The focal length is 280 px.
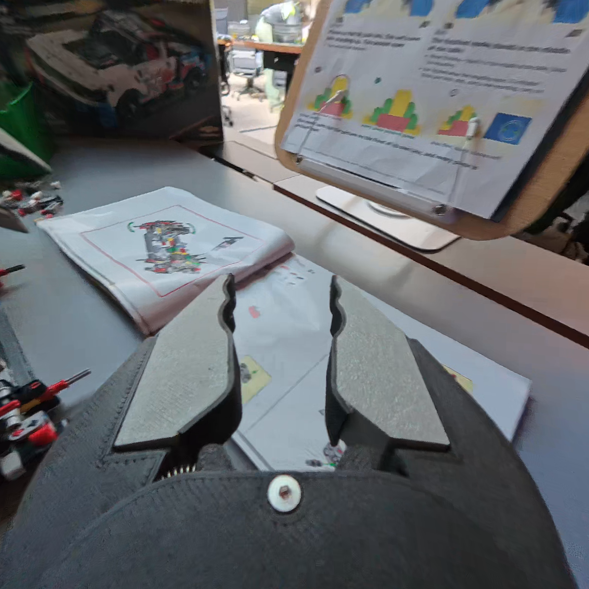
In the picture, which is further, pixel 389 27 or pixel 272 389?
pixel 389 27

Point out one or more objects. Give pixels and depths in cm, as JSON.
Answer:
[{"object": "wooden stand", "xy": [542, 193], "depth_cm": 26.9}, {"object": "partly built model", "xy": [1, 413], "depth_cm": 13.7}, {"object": "booklet", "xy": [175, 245], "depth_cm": 30.9}, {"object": "green bin", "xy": [8, 118], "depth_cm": 39.1}]

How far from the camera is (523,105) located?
10.74 inches

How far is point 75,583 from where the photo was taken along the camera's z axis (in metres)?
0.04

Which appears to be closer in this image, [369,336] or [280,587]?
[280,587]

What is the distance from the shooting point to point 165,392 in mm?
71

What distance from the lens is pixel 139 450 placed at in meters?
0.06

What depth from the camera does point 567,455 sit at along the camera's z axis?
0.19 meters

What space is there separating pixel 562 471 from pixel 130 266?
1.233 ft

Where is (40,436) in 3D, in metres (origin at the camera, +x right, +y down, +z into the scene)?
(-0.147, 0.082, 0.150)

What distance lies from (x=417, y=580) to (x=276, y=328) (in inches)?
8.32

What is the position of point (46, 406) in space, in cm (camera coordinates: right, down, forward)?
(-16.7, 7.5, 17.5)

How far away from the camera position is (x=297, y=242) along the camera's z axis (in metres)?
0.37

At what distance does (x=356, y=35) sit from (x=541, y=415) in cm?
43.9

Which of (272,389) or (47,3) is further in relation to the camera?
(47,3)

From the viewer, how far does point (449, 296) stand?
309mm

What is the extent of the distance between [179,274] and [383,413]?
23.7cm

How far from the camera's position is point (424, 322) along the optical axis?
27.6cm
